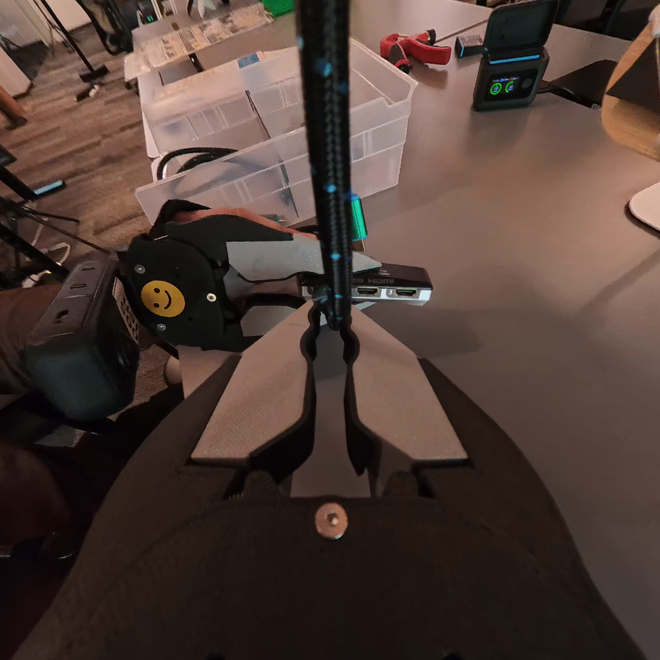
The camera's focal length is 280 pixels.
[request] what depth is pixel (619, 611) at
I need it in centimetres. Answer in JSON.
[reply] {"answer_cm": 14.5}
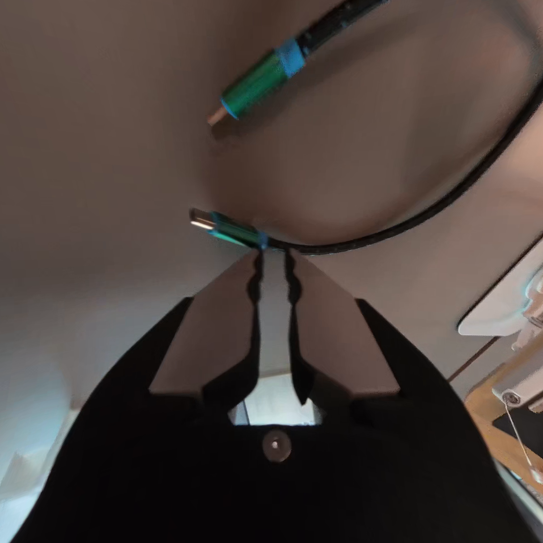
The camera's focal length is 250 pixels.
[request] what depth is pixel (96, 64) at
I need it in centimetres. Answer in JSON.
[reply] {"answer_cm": 9.3}
